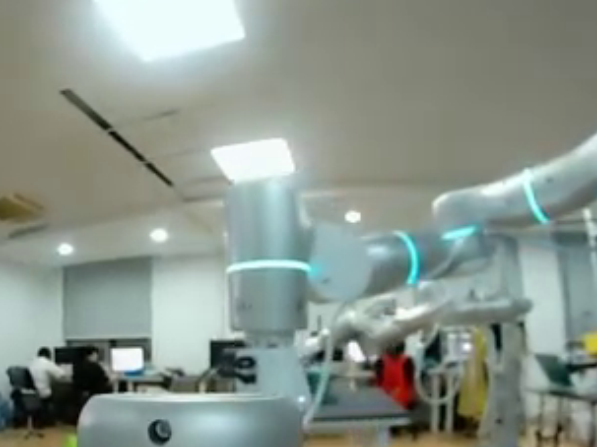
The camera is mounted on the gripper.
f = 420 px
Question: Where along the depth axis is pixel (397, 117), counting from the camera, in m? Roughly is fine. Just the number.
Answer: 3.1

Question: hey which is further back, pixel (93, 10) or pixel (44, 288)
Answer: pixel (44, 288)

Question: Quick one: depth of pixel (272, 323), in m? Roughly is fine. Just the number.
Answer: 0.5

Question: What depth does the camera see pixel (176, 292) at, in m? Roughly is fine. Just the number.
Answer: 5.2

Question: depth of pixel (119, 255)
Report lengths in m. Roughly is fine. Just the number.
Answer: 5.2

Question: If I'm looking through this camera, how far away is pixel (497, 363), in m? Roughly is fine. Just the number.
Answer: 2.1

